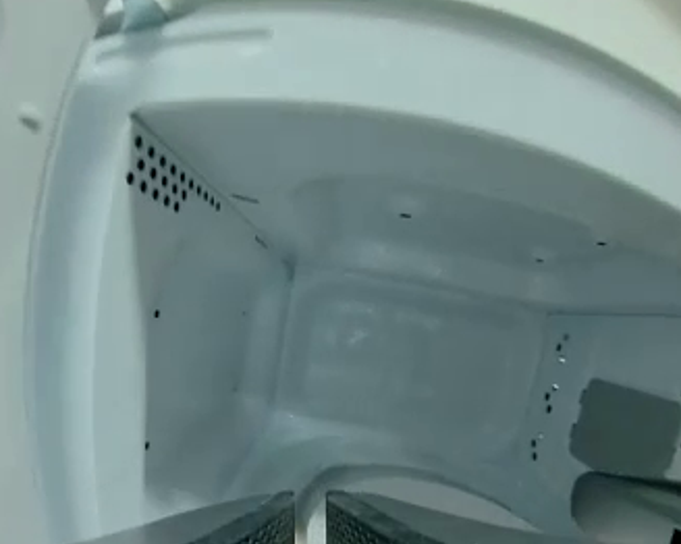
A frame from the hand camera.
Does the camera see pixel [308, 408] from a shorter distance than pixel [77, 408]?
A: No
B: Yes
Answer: A
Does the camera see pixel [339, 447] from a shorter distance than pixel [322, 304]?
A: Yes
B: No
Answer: A
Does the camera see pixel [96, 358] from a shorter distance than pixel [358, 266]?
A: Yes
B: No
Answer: A
